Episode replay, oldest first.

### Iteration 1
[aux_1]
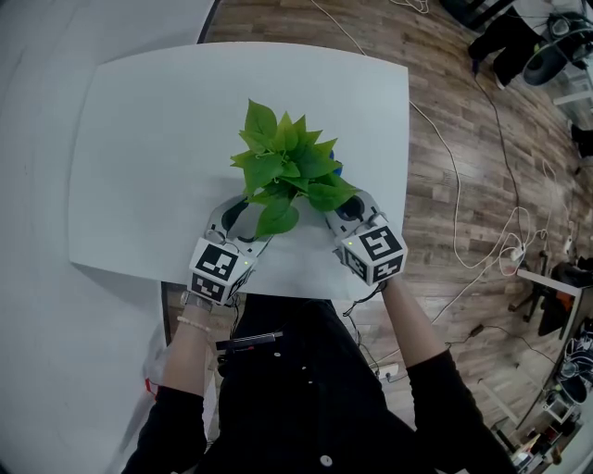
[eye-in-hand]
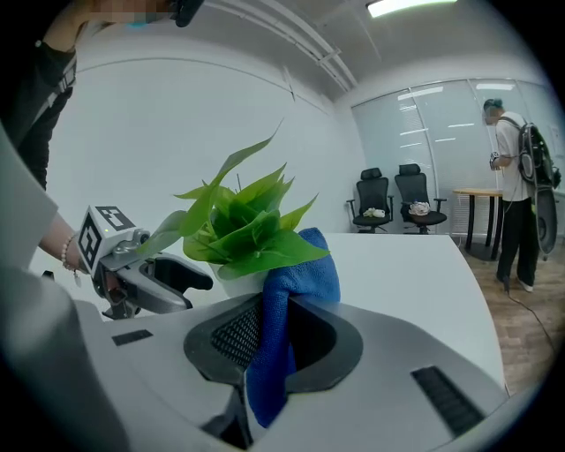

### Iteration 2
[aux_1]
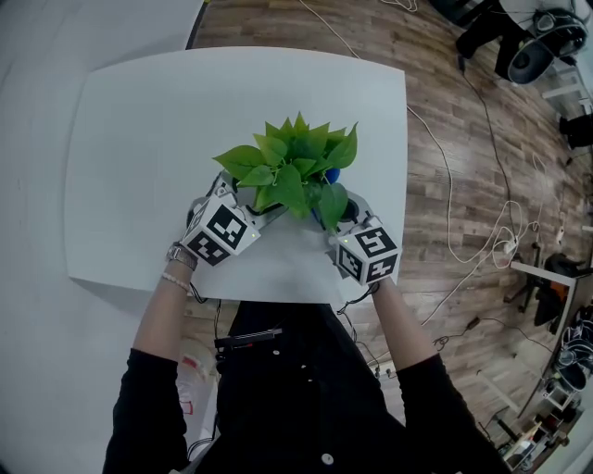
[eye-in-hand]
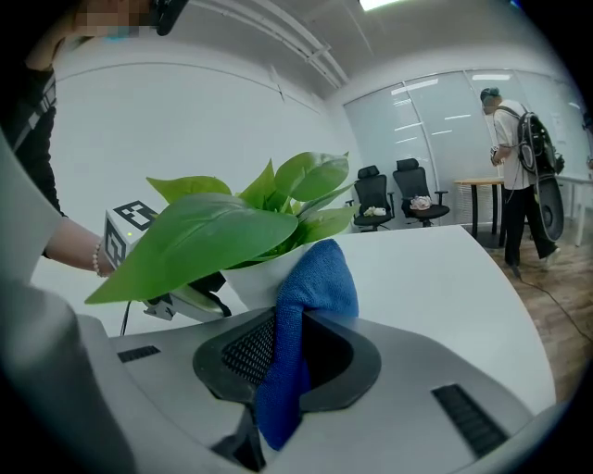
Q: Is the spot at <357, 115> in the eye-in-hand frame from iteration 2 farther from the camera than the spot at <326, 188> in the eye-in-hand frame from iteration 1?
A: yep
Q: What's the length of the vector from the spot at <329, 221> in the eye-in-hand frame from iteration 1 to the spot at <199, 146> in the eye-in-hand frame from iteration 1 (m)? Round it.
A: 1.4m
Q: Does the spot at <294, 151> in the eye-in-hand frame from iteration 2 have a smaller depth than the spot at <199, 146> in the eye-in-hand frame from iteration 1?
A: nope
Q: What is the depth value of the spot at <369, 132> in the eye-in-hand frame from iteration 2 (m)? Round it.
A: 1.7m
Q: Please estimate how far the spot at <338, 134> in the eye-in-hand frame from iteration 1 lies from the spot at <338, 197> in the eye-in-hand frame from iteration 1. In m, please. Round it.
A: 1.1m
